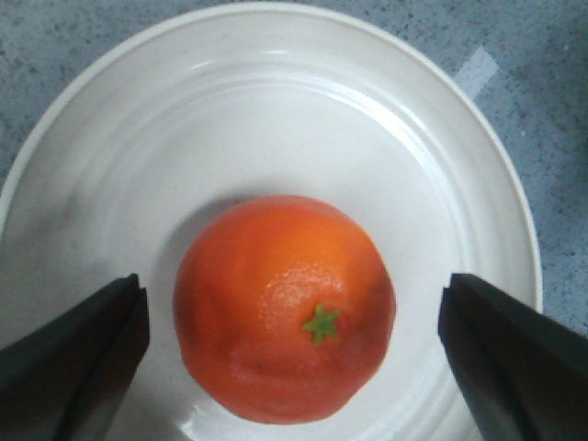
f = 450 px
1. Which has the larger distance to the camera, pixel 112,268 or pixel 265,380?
pixel 112,268
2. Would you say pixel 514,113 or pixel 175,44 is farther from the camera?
pixel 514,113
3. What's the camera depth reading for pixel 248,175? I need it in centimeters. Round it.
18 cm
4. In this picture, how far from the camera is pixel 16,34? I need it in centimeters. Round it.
17 cm
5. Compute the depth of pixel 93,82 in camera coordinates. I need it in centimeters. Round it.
15 cm
